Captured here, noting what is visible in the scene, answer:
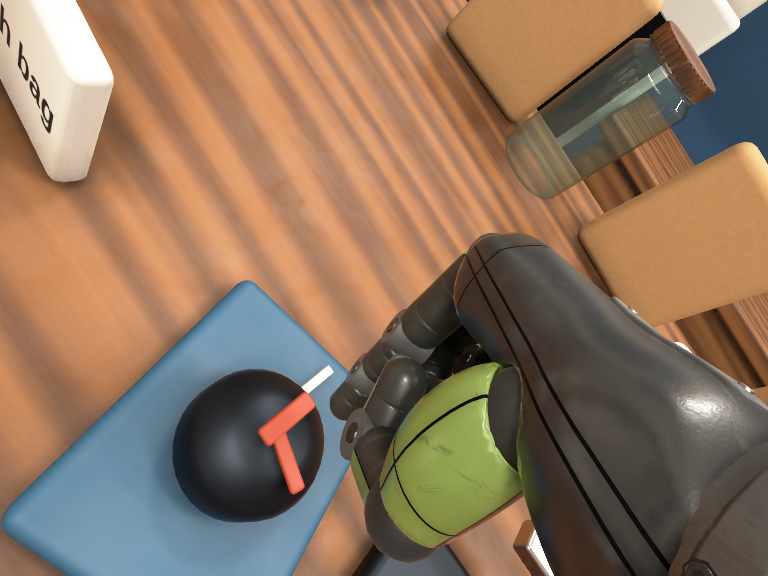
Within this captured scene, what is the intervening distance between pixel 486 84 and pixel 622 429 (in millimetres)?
675

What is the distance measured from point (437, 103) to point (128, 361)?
18.33 inches

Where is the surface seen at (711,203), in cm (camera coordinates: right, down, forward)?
(38.7, -10.0, 55.2)

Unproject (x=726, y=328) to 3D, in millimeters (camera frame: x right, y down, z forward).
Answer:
(934, 111, 1275)

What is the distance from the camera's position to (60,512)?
19.9cm

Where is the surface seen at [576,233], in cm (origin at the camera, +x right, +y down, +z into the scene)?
(28.1, -8.0, 68.2)

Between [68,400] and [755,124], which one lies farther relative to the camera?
[755,124]

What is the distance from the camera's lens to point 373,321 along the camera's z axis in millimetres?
373

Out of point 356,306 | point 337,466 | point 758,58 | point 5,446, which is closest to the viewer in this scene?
point 5,446

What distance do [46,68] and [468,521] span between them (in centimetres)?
25.8

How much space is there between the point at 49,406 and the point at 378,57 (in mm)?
469

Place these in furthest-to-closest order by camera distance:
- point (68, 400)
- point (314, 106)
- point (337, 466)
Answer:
point (314, 106)
point (337, 466)
point (68, 400)

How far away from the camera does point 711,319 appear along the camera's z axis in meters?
1.28

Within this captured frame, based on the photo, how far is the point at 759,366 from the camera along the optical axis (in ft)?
4.03

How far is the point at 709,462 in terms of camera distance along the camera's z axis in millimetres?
65

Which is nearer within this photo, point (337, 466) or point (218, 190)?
point (337, 466)

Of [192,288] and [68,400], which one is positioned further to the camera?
[192,288]

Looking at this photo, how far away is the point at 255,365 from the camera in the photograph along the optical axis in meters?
0.28

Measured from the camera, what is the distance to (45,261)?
0.25m

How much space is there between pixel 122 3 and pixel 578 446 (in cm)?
41.9

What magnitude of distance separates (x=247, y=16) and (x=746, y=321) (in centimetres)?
135.9

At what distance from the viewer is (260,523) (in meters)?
0.25

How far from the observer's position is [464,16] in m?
0.63
